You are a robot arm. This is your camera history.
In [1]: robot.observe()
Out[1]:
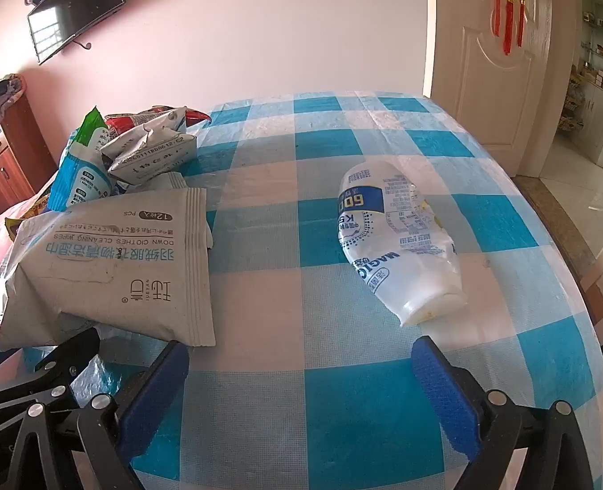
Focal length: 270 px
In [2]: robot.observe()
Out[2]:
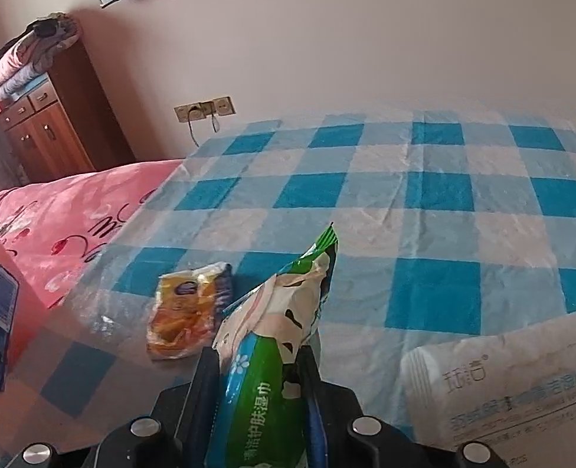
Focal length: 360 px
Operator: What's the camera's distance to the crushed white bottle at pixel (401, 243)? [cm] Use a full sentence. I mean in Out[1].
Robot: Looking through the camera, the crushed white bottle at pixel (401, 243) is about 12.4 cm away.
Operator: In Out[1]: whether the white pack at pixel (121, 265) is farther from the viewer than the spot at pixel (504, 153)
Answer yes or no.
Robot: No.
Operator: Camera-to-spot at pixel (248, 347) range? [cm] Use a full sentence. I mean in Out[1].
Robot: Relative to the camera, the spot at pixel (248, 347) sits at a depth of 12.8 cm.
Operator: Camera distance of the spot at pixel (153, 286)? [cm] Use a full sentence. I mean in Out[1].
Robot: In camera coordinates, the spot at pixel (153, 286) has a depth of 12.2 cm.
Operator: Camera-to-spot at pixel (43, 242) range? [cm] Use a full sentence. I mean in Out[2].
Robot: The estimated depth of the spot at pixel (43, 242) from the camera is 65.0 cm.
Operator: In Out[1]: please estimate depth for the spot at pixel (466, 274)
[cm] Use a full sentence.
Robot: The spot at pixel (466, 274) lies at roughly 14.4 cm from the camera.
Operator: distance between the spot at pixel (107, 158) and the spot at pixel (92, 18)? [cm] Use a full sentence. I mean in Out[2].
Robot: The spot at pixel (107, 158) and the spot at pixel (92, 18) are 83.7 cm apart.
